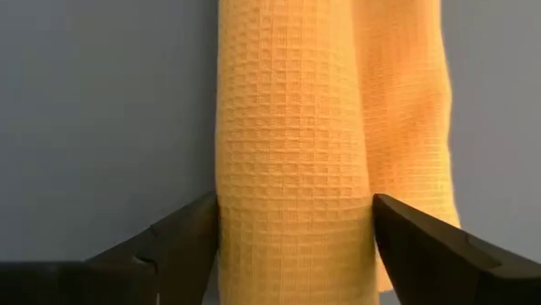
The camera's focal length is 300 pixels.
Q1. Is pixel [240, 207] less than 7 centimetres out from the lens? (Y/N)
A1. N

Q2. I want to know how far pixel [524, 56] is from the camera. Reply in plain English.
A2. Looks like 22 centimetres.

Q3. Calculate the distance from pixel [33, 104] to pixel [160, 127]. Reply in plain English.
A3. Close to 4 centimetres.

